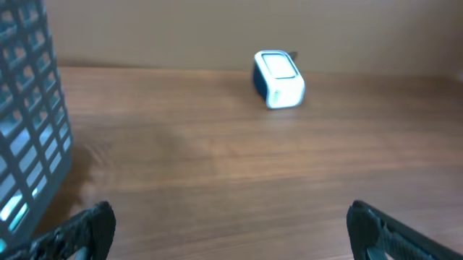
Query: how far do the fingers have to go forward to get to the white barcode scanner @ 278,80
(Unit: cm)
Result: 43.4 cm
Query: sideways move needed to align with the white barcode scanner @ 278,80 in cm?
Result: right: 10.1 cm
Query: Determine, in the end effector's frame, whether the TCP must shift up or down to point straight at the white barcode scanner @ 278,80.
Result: down
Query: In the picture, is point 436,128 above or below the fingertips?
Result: above
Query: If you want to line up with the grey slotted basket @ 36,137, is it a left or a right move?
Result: left
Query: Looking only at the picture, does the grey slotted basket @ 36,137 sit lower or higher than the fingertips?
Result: higher
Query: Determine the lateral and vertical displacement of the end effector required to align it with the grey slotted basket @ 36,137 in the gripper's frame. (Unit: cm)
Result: left: 20.0 cm, down: 3.9 cm
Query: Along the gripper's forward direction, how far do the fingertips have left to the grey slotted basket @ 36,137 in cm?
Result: 13.9 cm
